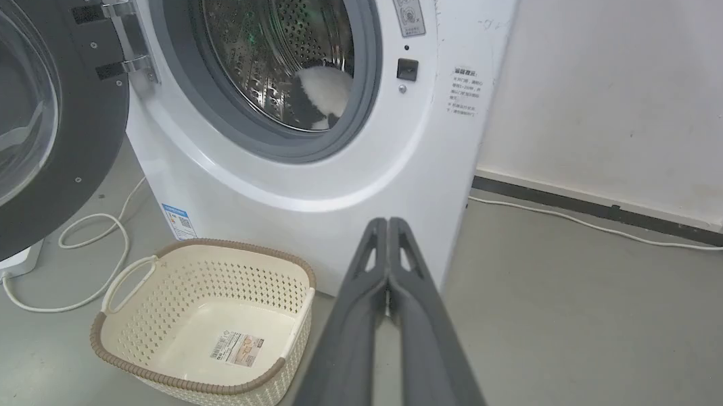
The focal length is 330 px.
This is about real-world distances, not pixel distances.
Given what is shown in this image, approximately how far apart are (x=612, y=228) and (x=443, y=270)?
2.150ft

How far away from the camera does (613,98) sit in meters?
0.712

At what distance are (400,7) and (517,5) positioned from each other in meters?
0.112

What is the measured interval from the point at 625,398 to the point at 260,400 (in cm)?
60.6

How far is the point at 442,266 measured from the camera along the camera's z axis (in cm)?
48.7

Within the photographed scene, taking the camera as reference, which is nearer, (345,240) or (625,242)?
(345,240)

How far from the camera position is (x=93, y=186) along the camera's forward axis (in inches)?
19.88

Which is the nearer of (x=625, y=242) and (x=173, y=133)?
(x=173, y=133)

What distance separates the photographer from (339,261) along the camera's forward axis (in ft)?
1.900

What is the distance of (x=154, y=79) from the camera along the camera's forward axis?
0.526 meters

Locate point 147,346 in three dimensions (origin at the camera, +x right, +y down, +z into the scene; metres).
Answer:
(-0.364, 0.245, 0.568)

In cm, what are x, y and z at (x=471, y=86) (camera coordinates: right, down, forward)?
(11.0, -11.7, 32.7)

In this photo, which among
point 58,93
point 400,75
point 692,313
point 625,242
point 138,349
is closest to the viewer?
point 400,75

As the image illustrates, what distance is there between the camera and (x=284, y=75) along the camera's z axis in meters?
0.685

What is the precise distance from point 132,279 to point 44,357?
0.807 feet

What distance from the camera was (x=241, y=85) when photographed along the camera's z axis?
59.7 centimetres

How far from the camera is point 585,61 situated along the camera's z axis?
27.38 inches

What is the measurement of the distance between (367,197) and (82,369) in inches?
23.21

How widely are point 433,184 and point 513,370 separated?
0.406 m

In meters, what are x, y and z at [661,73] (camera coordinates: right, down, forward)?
(0.636, -0.278, 0.651)

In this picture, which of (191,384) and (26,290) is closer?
(191,384)

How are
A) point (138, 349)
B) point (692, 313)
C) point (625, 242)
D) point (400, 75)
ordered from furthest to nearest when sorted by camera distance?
point (625, 242), point (692, 313), point (138, 349), point (400, 75)

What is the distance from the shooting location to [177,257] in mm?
607
